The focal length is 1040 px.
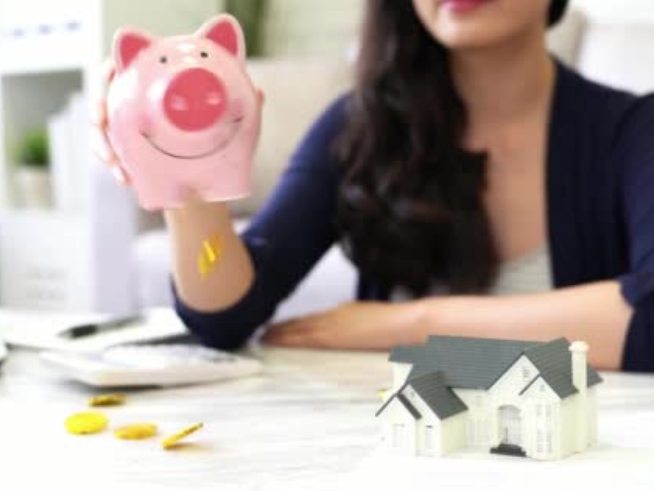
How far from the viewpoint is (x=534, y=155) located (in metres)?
1.26

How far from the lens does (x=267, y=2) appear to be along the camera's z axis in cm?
314

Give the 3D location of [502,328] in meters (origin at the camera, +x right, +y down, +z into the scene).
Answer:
(0.16, 0.08, 0.96)

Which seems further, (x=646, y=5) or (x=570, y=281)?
(x=646, y=5)

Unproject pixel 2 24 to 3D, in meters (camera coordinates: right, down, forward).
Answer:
(-0.94, -0.64, 3.02)

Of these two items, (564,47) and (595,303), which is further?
(564,47)

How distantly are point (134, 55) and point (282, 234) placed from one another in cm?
53

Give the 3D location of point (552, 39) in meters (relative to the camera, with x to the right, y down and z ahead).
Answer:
(0.51, -0.46, 2.33)

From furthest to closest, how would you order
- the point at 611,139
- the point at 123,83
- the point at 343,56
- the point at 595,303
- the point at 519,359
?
1. the point at 343,56
2. the point at 611,139
3. the point at 595,303
4. the point at 123,83
5. the point at 519,359

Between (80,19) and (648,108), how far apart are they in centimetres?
200

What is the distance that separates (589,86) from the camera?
4.15 ft

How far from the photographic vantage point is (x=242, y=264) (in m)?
1.02

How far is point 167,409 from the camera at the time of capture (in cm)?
74

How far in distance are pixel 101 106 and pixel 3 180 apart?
94.7 inches

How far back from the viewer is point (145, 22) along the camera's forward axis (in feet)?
9.47

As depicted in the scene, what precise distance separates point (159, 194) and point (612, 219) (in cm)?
65

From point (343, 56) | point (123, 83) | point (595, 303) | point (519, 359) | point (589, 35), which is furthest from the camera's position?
point (343, 56)

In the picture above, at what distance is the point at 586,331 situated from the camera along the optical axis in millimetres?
933

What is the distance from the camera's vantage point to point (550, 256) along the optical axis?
3.96 feet

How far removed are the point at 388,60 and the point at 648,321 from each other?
0.51m

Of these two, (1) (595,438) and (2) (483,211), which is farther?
(2) (483,211)

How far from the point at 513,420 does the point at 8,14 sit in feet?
8.97

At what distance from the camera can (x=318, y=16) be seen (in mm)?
3057
